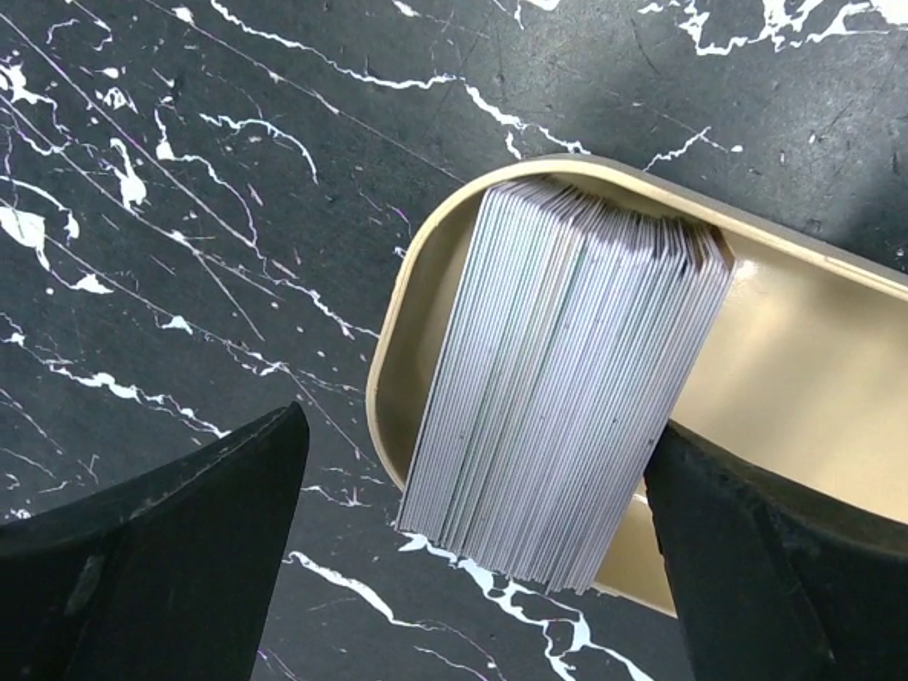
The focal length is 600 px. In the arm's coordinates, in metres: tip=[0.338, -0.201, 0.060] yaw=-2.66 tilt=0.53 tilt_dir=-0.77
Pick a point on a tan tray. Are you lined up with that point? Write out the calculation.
Tan tray: at (835, 377)
Going straight down, the gripper lands at: (471, 428)
Offset right in the picture ≈ 0.096 m
Offset up in the picture ≈ 0.005 m
Picture right, in the arm's axes = (cos(yaw), sin(yaw)) = (cos(-2.66), sin(-2.66)) = (-0.886, -0.463)
Picture up, in the arm's axes = (-sin(yaw), cos(yaw)) = (0.463, -0.886)
Move = offset right × picture right + offset up × picture up = 0.096 × (-0.886, -0.463) + 0.005 × (0.463, -0.886) = (-0.083, -0.049) m
Target = tip + move = (0.338, -0.201) + (-0.083, -0.049) = (0.255, -0.250) m
Distance to move = √((-0.083)² + (-0.049)²) = 0.096 m
Lined up (within 0.02 m)? 0.096 ≥ 0.02, so no
